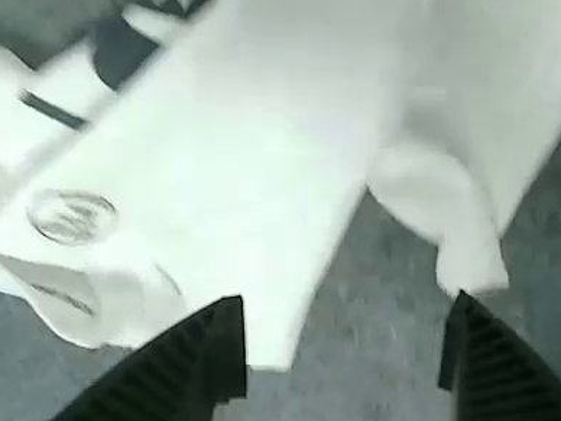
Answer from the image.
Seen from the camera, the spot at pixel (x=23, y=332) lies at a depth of 27.9 centimetres.
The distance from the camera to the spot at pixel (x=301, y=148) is 23.1 centimetres.
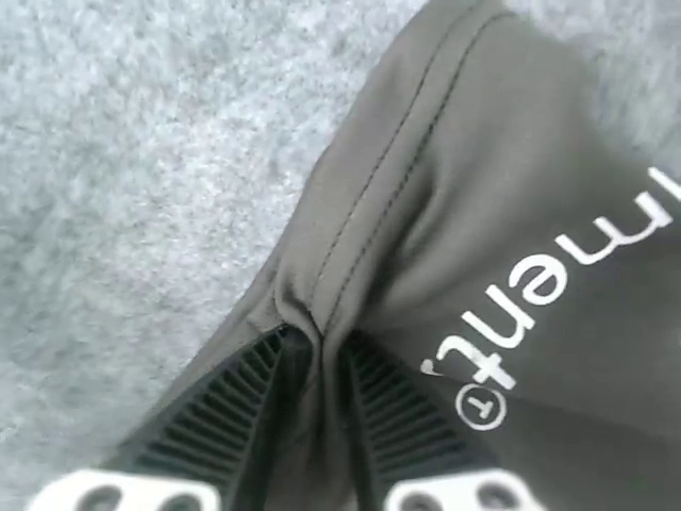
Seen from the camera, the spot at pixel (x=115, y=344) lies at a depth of 13.1 centimetres.
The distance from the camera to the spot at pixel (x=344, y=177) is 11.3 centimetres.
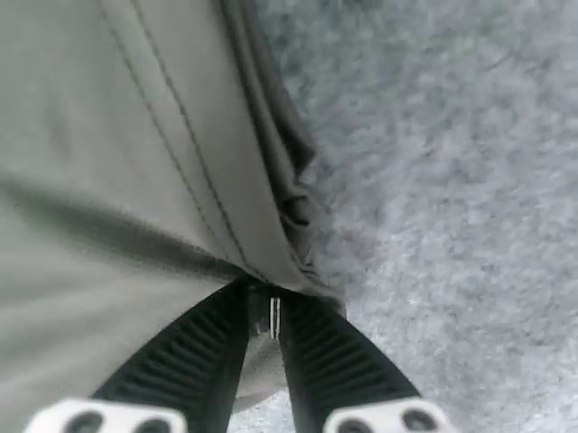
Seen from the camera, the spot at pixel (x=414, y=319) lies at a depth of 14.6 centimetres.
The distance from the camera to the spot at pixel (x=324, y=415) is 7.9 centimetres.
